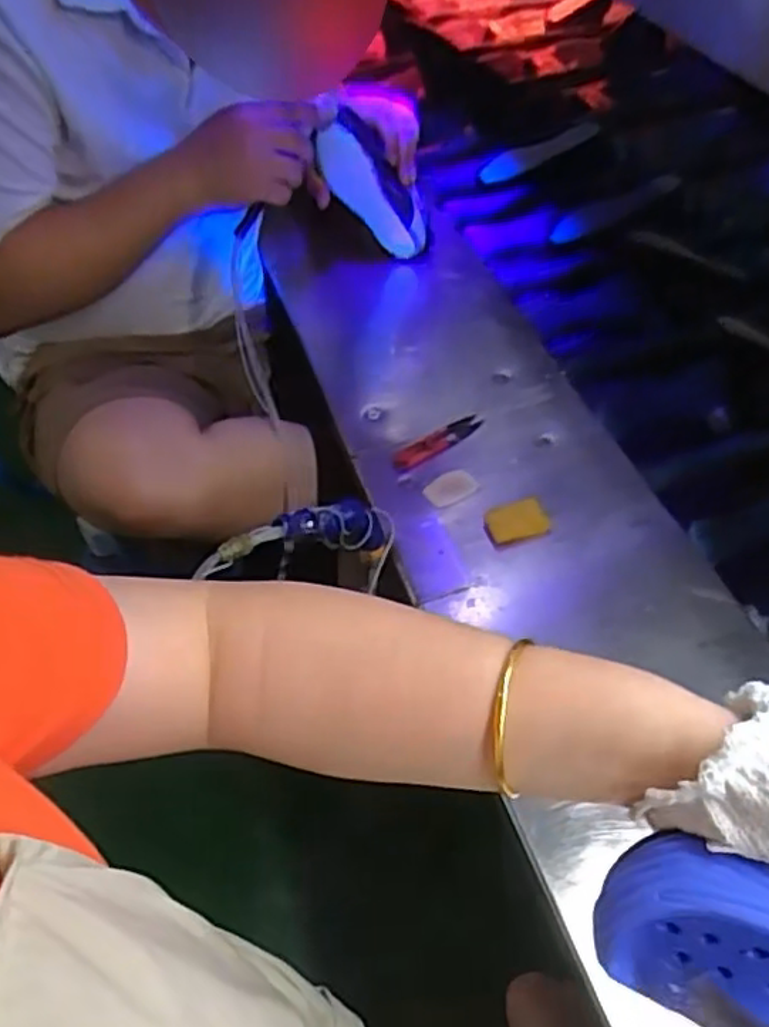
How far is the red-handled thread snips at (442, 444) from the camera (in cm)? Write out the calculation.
Endpoints: (393, 465), (480, 421)
True size ≈ 9.3 cm
Apparent size = sqrt((480 - 393)^2 + (465 - 421)^2) = 97 px
Focal length ≈ 800 px
Distance = focal length * true size / apparent size = 800 * 9.3 / 97 = 76.7 cm
